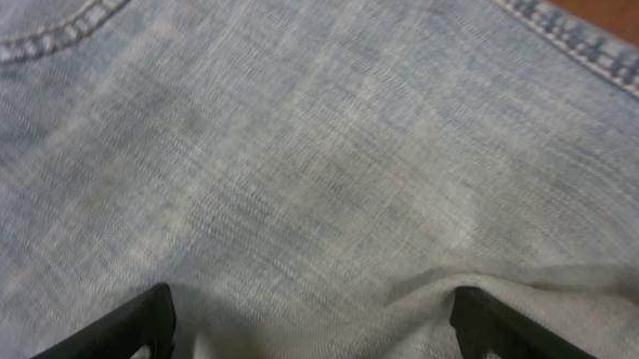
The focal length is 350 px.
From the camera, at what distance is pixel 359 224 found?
0.104 m

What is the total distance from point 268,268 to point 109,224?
5.1cm

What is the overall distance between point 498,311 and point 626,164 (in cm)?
6.9

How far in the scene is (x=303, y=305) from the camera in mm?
102

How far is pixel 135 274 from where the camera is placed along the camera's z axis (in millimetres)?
106

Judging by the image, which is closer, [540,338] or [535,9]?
[540,338]

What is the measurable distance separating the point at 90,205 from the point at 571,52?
160 mm

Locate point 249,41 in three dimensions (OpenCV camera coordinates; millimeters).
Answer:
(-23, -46, 116)

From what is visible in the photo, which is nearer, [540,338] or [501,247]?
[540,338]

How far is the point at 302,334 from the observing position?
0.101 m

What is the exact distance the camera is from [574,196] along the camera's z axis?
0.103 meters

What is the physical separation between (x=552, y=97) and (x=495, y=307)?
2.80 inches

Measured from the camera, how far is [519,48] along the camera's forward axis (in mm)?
112

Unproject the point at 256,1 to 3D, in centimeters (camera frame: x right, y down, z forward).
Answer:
(-2.2, -6.1, 11.8)

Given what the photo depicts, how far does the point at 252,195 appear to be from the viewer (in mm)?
107

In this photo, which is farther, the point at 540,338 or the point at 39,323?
the point at 39,323

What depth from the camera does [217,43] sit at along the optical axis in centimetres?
11.6

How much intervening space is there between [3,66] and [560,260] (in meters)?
0.188

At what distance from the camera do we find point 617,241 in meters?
0.101

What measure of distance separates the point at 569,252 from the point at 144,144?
13.2cm

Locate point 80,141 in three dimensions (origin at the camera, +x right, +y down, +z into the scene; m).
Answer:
(-0.077, -0.012, 0.113)
